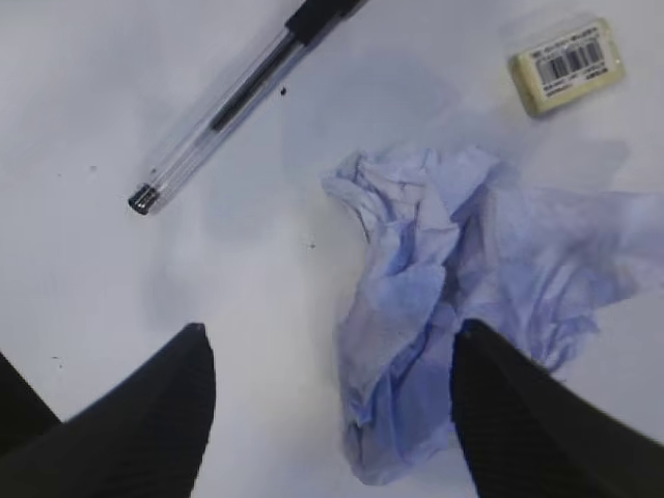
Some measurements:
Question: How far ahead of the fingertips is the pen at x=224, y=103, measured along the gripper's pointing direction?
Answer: Around 9.0 cm to go.

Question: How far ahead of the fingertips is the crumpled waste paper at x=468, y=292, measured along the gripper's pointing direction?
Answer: Around 3.4 cm to go.

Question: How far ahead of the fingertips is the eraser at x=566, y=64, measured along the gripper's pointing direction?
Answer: Around 8.1 cm to go.

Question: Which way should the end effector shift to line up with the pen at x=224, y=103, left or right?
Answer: Hmm, left.

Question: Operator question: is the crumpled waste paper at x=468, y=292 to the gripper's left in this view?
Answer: Nope.

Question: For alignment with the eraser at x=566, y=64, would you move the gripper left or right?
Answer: That's right.

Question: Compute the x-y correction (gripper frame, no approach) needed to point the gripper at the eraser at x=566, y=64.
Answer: Shift 8.3 cm to the right and 5.2 cm up.

